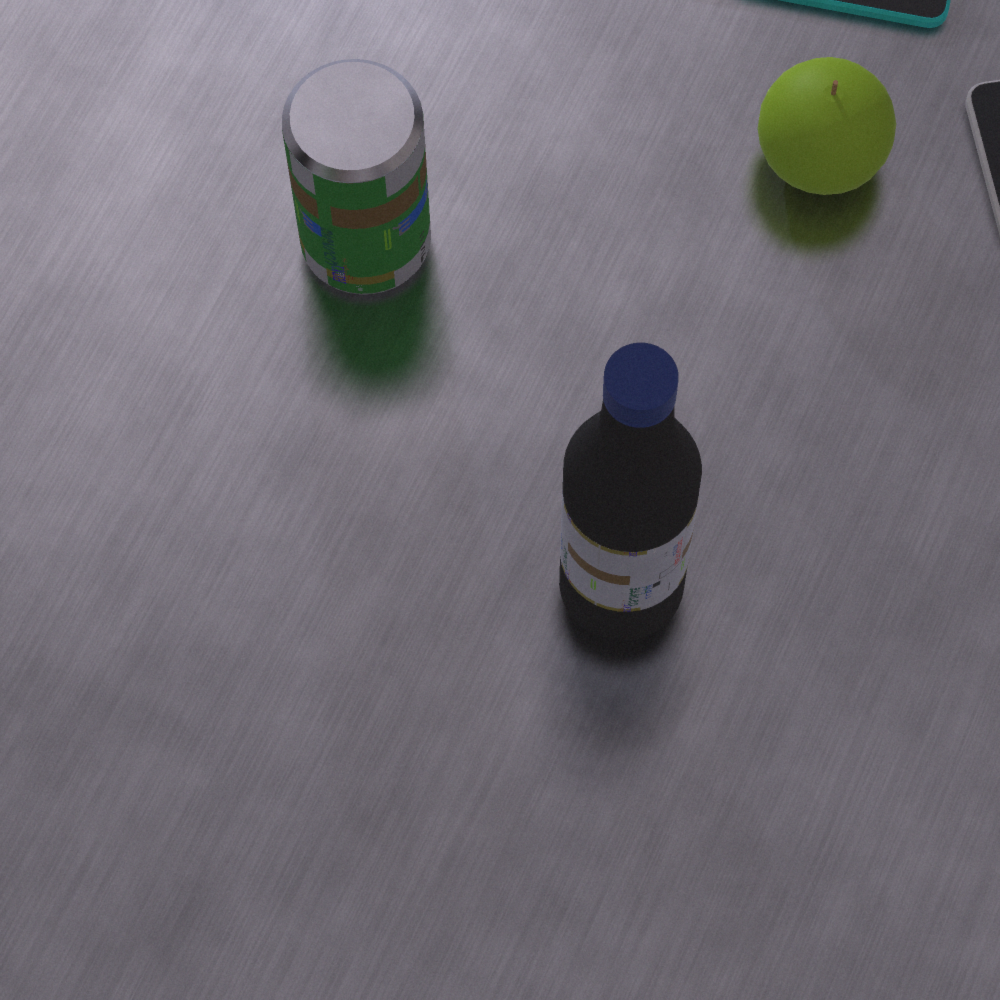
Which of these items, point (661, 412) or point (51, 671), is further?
point (51, 671)

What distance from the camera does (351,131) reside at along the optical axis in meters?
1.258

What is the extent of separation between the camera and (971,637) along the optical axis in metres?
1.290

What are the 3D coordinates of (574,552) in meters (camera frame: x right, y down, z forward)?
(0.033, 0.024, 1.219)

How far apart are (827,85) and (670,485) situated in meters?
0.284

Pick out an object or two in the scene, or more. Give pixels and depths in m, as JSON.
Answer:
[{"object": "can", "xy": [358, 175], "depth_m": 1.252}]

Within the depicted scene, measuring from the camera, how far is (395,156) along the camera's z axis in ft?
4.114

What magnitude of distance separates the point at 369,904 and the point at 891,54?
1.711 ft

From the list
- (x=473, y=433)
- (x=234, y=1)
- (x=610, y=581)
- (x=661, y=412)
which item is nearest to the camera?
(x=661, y=412)

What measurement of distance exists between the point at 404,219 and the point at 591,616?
0.693 feet

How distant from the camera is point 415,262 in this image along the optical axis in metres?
1.353

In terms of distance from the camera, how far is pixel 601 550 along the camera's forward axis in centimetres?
119.1

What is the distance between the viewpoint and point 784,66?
141.1cm

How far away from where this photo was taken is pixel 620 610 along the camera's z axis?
4.109 ft

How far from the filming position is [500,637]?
4.238ft

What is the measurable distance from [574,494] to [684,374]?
0.644ft

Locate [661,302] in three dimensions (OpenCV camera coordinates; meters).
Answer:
(0.081, -0.099, 1.359)
